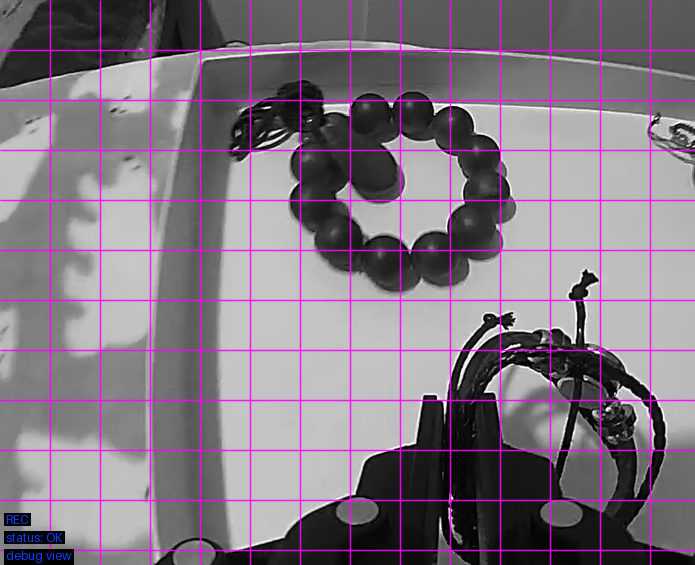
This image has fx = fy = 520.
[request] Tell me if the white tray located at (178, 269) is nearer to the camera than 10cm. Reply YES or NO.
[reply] NO
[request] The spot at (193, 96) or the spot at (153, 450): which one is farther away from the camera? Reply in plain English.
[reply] Of the spot at (193, 96) and the spot at (153, 450), the camera is farther from the spot at (193, 96).
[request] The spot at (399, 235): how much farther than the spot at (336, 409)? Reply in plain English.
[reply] Seen from the camera, the spot at (399, 235) lies further off than the spot at (336, 409) by about 2.9cm.
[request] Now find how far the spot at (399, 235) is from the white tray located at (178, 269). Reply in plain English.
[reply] distance from the white tray located at (178, 269) to the spot at (399, 235) is roughly 9.0cm
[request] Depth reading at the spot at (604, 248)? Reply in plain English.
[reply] The spot at (604, 248) lies at roughly 21.3cm from the camera.
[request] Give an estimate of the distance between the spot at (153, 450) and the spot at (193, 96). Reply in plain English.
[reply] The spot at (153, 450) and the spot at (193, 96) sit about 14.2cm from each other.
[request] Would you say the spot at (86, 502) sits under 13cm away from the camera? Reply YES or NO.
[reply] NO
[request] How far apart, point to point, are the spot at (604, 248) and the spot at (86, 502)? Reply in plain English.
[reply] Between the spot at (604, 248) and the spot at (86, 502), the distance is 24.3cm.
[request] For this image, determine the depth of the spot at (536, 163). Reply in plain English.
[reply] The camera is separated from the spot at (536, 163) by 23.3cm.
